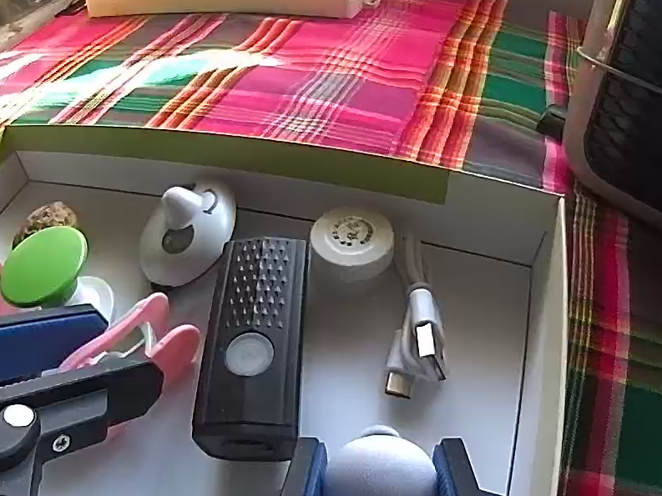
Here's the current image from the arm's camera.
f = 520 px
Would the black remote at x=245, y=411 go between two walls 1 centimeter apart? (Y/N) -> N
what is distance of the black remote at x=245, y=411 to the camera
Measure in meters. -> 0.121 meters
